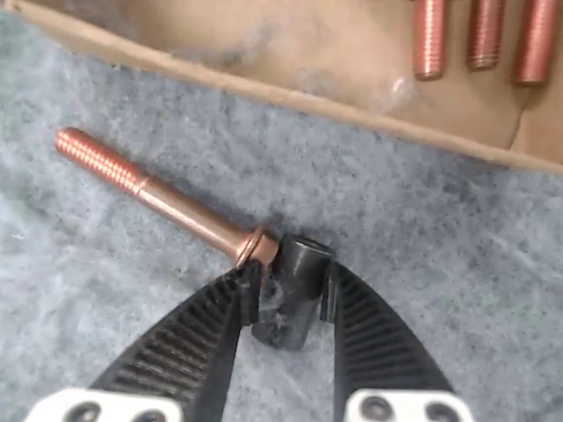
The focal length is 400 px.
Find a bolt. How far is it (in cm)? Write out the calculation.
Pixel: (158, 193)
Opposite edges: (55, 141), (273, 259)
Size in the image = sqrt((273 - 55)**2 + (259 - 141)**2) = 248 px
Physical size ~ 7.4 cm
Depth = focal length * physical size / size in the image = 400 * 7.4 / 248 = 11.9 cm
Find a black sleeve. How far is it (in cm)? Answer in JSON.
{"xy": [295, 294], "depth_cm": 11.9}
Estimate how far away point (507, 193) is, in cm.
13.4
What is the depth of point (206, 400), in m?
0.083
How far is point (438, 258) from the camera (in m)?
0.135
